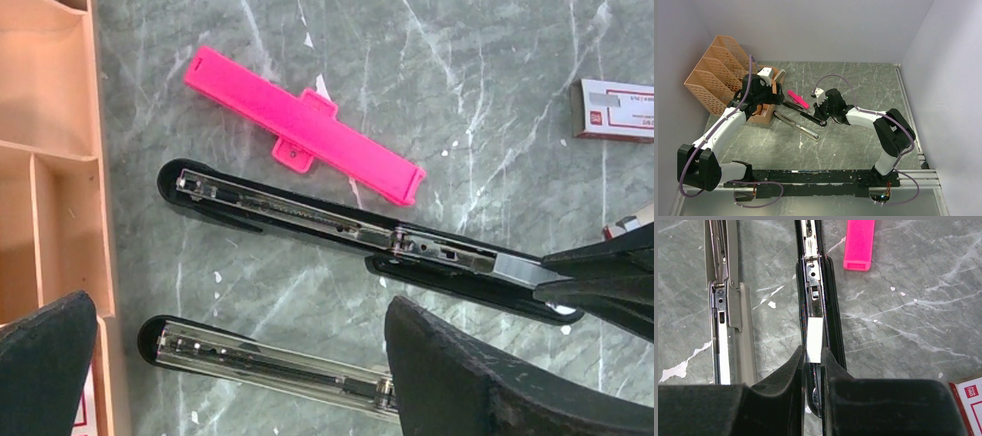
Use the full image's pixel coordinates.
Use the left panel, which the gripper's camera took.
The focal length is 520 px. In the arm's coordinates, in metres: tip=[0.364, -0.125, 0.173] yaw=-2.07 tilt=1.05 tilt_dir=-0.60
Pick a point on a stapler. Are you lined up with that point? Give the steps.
Stapler: at (316, 218)
Spot straight below the gripper: (199, 313)
Error right in the image ≈ 0.065 m
Error up in the image ≈ 0.055 m
Image right, in the arm's axes = (cos(yaw), sin(yaw)) = (cos(-2.07), sin(-2.07)) = (-0.479, -0.878)
Image up, in the arm's axes = (-sin(yaw), cos(yaw)) = (0.878, -0.479)
Move = error right · image right + error up · image up = 0.065 · (-0.479, -0.878) + 0.055 · (0.878, -0.479) = (0.017, -0.083) m
Target = tip + move = (0.364, -0.125) + (0.017, -0.083) = (0.381, -0.208) m
Distance to move = √(0.017² + (-0.083)²) = 0.085 m
Lined up (within 0.02 m)? 0.085 ≥ 0.02, so no
